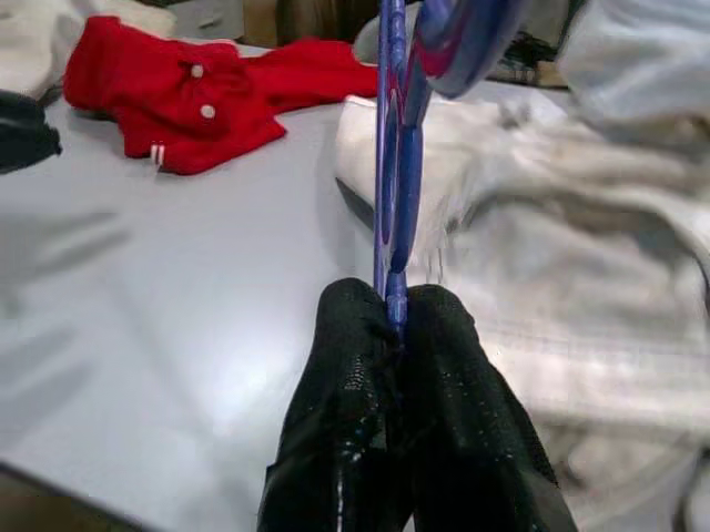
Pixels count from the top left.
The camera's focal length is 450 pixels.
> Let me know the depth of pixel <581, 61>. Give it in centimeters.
around 30.0 cm
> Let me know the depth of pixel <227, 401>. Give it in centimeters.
around 22.2 cm
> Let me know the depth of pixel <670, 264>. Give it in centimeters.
around 19.4 cm
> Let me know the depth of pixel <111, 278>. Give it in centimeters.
around 28.7 cm
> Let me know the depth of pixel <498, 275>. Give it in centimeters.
around 21.6 cm
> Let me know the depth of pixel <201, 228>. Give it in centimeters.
around 33.8 cm
